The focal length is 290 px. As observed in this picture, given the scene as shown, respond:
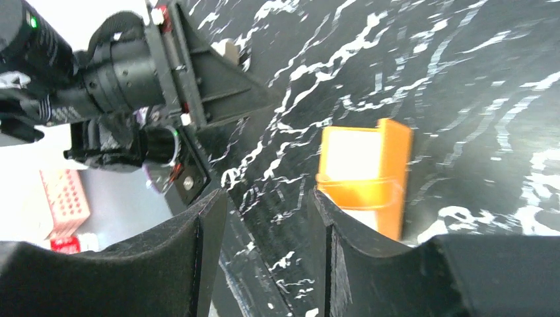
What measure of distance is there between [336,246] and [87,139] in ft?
1.231

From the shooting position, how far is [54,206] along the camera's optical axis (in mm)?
633

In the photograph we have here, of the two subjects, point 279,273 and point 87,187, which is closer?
point 279,273

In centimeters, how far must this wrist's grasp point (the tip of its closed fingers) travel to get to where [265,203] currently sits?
21.1

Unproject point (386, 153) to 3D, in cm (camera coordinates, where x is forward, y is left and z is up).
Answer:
(22.5, -8.3, 0.6)

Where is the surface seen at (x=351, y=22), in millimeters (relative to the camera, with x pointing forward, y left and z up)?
(295, -74, 144)

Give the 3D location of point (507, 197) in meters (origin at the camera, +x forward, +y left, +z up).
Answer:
(0.215, -0.173, -0.028)

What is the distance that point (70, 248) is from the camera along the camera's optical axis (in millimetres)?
651

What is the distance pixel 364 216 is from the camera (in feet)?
0.719

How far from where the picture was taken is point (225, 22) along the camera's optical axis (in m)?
0.411

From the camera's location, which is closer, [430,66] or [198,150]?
[430,66]

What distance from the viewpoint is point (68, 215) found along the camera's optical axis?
25.35 inches

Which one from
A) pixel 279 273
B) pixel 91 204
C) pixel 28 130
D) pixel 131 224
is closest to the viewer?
pixel 28 130

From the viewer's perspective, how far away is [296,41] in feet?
1.104

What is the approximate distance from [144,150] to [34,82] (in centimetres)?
22.0

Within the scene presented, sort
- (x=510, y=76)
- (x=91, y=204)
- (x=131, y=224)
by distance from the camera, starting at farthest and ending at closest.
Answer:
(x=91, y=204)
(x=131, y=224)
(x=510, y=76)

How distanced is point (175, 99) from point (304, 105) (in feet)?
0.485

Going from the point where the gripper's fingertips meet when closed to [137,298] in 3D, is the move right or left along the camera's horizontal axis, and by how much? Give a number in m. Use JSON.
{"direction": "left", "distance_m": 0.020}

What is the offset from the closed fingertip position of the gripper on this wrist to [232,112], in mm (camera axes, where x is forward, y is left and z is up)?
(112, 36, 62)

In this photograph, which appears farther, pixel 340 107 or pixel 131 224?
pixel 131 224

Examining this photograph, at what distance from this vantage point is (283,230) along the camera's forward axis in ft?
1.114

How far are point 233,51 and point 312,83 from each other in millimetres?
131

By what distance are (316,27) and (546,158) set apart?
242mm

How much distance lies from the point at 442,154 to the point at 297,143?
149 millimetres

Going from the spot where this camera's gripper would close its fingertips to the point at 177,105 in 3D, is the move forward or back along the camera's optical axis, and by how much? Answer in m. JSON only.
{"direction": "forward", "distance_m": 0.086}

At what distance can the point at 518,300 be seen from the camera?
0.029 metres

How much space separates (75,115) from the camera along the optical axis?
0.234 metres
